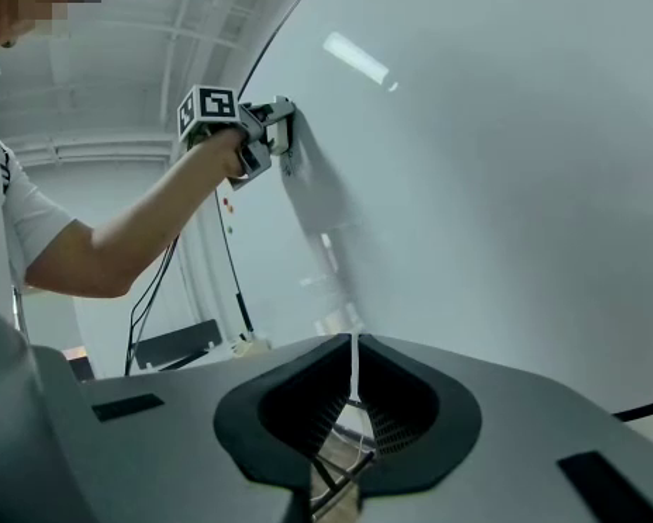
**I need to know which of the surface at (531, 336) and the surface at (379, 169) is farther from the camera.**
The surface at (379, 169)

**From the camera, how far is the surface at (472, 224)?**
Around 18.8 centimetres

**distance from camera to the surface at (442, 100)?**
Around 16.9 centimetres

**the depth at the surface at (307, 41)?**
Around 28.4 centimetres

